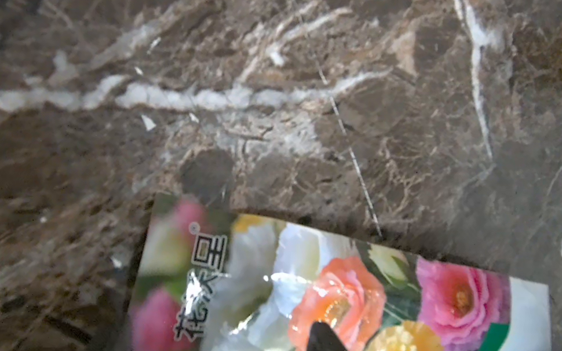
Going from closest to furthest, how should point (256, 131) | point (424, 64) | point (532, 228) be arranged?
point (256, 131), point (424, 64), point (532, 228)

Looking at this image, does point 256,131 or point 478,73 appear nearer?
point 256,131

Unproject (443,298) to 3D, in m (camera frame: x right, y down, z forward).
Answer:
(0.051, 0.036, 0.144)

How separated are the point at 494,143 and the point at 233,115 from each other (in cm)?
12.0

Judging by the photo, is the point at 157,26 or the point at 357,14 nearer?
the point at 157,26

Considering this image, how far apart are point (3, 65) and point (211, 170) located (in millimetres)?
56

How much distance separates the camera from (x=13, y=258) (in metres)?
0.08

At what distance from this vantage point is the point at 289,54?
0.383ft

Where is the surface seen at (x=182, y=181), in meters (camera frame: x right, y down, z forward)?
(-0.027, 0.001, 0.103)

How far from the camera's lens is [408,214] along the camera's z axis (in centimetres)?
15.2

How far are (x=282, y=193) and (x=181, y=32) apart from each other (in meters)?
0.05

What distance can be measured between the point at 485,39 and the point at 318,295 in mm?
118

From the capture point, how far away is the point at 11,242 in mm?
82

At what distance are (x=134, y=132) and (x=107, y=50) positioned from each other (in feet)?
0.07

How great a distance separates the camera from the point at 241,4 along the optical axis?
106mm

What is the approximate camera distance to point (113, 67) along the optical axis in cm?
8.9

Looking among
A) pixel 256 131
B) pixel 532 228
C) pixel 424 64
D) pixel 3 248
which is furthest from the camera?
pixel 532 228

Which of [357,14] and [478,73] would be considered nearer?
[357,14]

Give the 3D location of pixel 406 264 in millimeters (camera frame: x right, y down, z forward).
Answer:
(38, 26, 138)

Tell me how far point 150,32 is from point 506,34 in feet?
0.49

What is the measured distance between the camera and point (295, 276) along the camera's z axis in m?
0.12

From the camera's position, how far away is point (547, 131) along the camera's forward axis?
19.7cm

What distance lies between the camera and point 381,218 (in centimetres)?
14.5
